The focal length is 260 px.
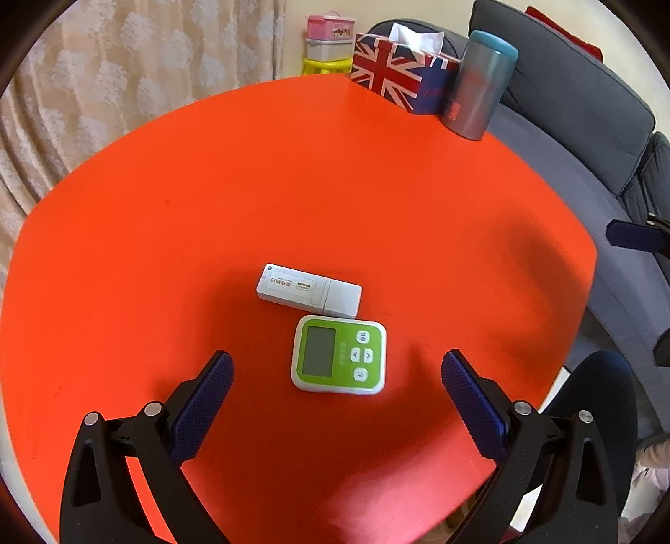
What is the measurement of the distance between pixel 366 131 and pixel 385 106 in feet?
0.333

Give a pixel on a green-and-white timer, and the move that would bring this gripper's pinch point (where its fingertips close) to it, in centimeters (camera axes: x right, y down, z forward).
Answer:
[338,359], offset (0.1, 0.4, -0.5)

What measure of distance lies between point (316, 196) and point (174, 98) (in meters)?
1.032

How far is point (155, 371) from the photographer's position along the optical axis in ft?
0.377

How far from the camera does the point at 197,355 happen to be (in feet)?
0.407

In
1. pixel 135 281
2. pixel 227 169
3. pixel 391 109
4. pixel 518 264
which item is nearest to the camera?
pixel 135 281

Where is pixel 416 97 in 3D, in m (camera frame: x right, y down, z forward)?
(0.105, -0.248, 0.266)

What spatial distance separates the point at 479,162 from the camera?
0.250m

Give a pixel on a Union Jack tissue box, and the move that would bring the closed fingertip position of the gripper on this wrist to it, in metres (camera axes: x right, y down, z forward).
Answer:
(397,80), offset (0.083, -0.319, 0.139)

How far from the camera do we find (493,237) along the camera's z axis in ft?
0.620

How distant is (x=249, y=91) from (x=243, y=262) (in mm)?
328

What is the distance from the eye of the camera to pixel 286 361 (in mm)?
129

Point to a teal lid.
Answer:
(495, 43)

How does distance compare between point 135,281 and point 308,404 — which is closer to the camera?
point 308,404

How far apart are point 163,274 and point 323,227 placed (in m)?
0.116

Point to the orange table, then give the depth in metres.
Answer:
[210, 188], 0.186 metres

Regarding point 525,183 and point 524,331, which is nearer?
point 524,331

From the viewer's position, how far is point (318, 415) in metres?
0.117

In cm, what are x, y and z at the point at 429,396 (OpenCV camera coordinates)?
(5.0, 6.2, 12.6)

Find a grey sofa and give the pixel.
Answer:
(586, 104)

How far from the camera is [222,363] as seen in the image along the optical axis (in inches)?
3.85

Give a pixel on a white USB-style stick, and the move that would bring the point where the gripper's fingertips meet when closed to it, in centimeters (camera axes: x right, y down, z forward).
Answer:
(308, 289), offset (-1.6, -3.1, 1.0)

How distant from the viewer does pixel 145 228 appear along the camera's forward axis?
0.530 ft
